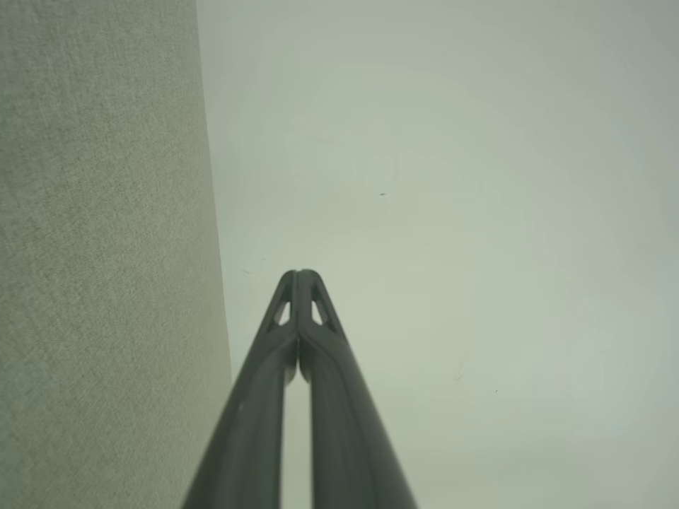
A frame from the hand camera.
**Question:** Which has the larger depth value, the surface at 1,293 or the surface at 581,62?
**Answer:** The surface at 581,62

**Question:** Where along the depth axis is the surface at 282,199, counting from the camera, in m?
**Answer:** Approx. 0.578 meters

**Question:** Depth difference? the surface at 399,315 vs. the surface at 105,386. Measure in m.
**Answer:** Approx. 0.504 meters

